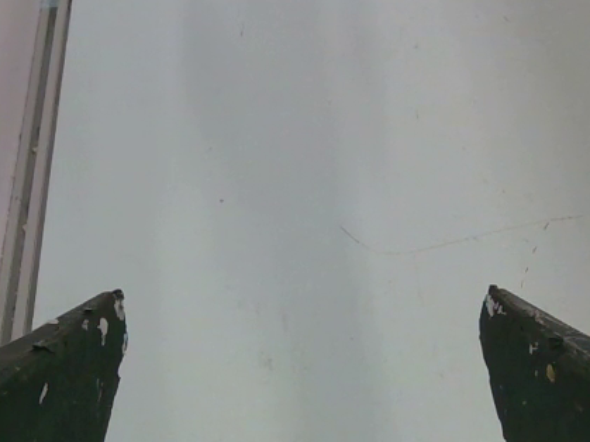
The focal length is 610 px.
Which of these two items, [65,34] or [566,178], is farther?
[65,34]

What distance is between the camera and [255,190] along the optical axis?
1.489 ft

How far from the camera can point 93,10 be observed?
57.0 cm

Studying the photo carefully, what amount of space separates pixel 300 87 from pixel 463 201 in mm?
162

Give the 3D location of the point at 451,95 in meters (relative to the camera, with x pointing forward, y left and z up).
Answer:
(0.463, -0.120, 0.096)

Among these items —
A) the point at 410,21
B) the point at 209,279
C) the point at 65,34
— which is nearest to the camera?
the point at 209,279

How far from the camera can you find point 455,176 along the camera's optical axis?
43.2 centimetres

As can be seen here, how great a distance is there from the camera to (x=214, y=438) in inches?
14.89

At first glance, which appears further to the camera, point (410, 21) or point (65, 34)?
point (65, 34)

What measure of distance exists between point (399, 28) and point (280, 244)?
21.1 cm

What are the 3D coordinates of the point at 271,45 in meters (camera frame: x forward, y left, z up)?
(0.515, 0.020, 0.148)

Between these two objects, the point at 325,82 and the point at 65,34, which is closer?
the point at 325,82

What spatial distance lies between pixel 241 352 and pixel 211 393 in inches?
1.26

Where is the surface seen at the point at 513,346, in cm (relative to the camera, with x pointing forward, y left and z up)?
(12.4, -4.5, -2.6)

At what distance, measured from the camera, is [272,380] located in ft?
1.275

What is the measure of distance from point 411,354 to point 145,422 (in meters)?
0.177

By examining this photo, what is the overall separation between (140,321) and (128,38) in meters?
0.267

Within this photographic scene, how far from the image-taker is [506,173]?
426 millimetres

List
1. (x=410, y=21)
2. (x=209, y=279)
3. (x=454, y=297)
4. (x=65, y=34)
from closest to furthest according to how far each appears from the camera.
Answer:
(x=454, y=297) < (x=209, y=279) < (x=410, y=21) < (x=65, y=34)

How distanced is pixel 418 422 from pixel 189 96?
0.312 m

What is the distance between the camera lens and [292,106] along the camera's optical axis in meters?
0.483

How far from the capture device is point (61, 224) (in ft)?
1.540

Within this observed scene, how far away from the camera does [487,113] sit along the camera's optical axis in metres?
0.450
